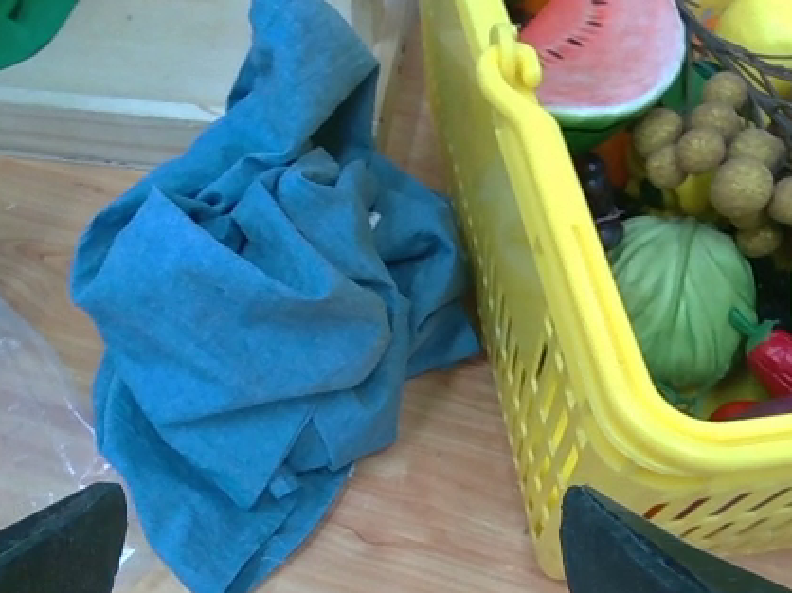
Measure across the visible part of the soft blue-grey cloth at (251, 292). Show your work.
True size ≈ 19.0 cm
Edge pixels: (135, 187), (396, 423)
Apparent size = √((396 − 135)² + (423 − 187)²) = 352 px
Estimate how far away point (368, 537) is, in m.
0.412
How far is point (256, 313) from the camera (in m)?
0.342
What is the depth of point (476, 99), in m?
0.335
